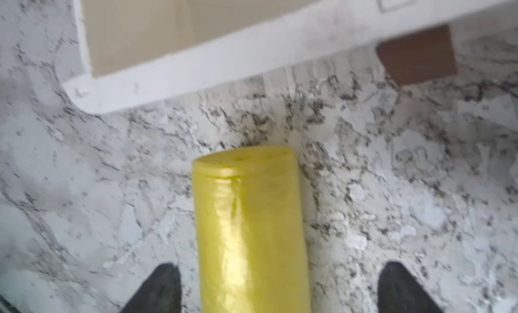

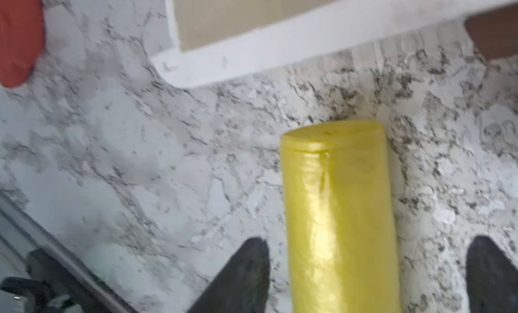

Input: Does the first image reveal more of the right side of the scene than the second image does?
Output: Yes
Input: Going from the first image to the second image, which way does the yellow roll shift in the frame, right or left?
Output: Right
